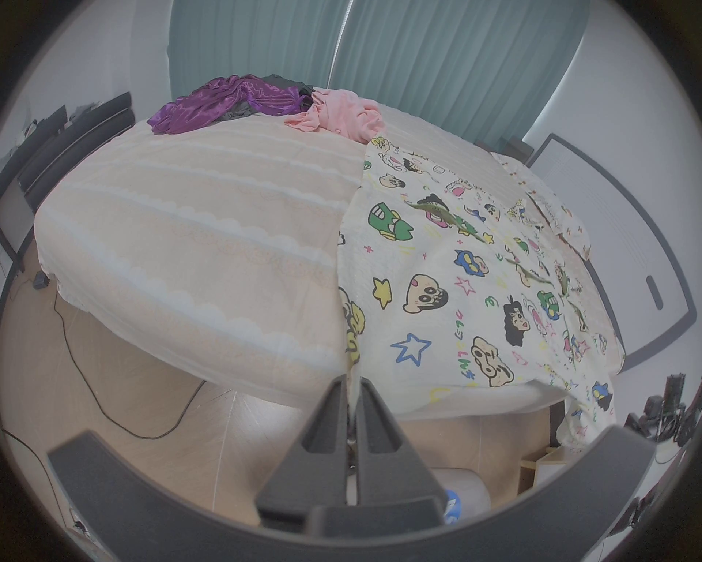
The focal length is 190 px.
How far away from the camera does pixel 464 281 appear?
0.175m

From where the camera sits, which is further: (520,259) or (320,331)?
(520,259)

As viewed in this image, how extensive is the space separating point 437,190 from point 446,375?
278 millimetres

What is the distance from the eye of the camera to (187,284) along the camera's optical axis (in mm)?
121

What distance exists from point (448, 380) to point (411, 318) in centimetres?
5.5

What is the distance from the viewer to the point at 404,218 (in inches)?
7.93

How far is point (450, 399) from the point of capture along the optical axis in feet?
0.388

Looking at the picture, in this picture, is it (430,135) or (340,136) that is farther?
(430,135)

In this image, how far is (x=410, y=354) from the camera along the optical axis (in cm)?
12.4

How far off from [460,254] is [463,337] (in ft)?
0.333

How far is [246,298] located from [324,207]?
4.92 inches

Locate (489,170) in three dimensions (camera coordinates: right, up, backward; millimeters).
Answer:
(585, 461, -609)

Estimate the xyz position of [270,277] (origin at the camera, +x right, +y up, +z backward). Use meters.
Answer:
(-0.061, 0.002, -0.139)

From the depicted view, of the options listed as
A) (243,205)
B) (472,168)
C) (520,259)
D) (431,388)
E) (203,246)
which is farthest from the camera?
(472,168)

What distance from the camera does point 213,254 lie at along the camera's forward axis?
0.449 feet

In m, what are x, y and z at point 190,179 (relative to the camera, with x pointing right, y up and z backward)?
(-0.201, 0.128, -0.178)

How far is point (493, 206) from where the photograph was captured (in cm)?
33.3

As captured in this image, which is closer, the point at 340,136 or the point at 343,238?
the point at 343,238

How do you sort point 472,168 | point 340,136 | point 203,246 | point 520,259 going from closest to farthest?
point 203,246, point 520,259, point 340,136, point 472,168

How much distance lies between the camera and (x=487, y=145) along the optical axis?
4.055 ft

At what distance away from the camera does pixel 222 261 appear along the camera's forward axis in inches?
5.35

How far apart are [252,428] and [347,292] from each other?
1.702 feet

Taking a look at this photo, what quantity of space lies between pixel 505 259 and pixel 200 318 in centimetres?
36.0
